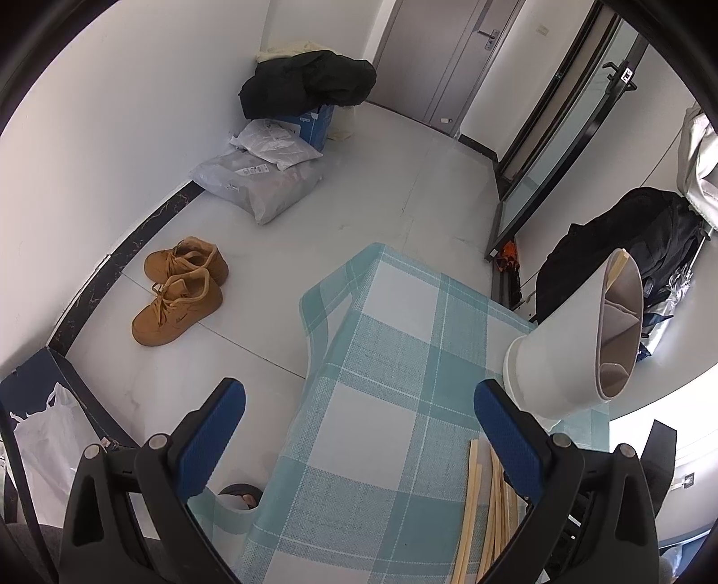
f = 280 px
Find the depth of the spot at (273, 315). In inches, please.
Roughly 27.1 in.
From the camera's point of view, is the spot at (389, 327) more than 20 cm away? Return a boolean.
True
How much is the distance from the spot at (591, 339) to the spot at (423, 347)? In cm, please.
Roughly 15.6 cm.
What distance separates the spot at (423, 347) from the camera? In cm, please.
Roughly 25.7 cm.
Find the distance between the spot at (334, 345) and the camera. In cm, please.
Roughly 23.6 cm.
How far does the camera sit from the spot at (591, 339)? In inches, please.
Roughly 6.2 in.
